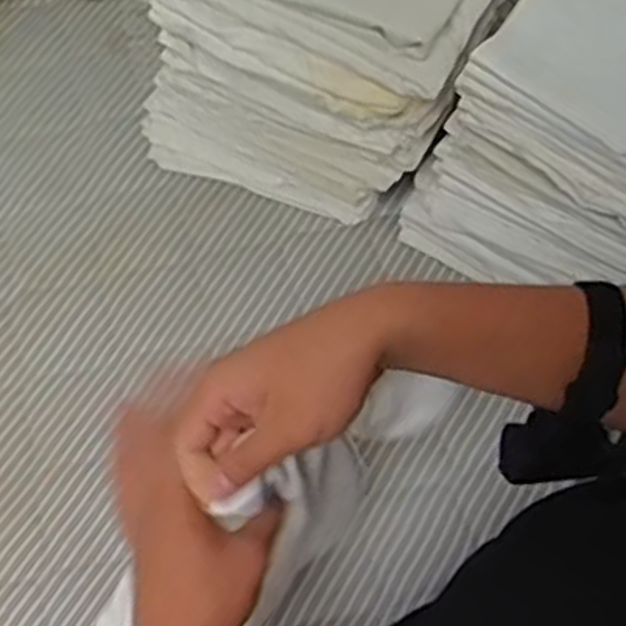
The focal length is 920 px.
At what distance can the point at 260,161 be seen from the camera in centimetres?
102.4

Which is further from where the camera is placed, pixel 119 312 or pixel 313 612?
pixel 119 312

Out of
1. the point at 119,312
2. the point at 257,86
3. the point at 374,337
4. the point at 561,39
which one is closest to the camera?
the point at 374,337

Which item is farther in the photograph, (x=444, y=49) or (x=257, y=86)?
(x=257, y=86)

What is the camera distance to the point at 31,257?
3.426 ft

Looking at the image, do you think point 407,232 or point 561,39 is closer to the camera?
point 561,39

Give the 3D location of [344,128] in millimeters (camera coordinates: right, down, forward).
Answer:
(31, -179, 884)

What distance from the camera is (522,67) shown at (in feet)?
2.592

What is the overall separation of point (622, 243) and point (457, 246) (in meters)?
0.189

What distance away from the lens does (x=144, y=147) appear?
1.061 metres

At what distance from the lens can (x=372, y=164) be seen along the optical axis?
0.921m

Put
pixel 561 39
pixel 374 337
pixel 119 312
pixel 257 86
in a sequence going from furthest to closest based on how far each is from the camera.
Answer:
pixel 119 312
pixel 257 86
pixel 561 39
pixel 374 337

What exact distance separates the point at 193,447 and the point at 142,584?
0.281 ft

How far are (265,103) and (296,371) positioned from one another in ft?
1.604

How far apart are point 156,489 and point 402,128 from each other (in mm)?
458

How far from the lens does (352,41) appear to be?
799mm

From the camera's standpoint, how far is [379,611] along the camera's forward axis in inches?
34.84

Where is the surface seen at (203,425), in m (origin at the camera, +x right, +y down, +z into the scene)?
(-0.061, 0.062, 0.507)

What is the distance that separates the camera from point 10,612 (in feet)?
2.904

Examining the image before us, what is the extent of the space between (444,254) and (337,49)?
0.286 metres

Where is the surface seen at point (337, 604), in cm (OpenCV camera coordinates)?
(2.2, 27.4, 87.8)

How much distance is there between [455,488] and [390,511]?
70 mm

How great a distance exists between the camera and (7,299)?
102.6 centimetres
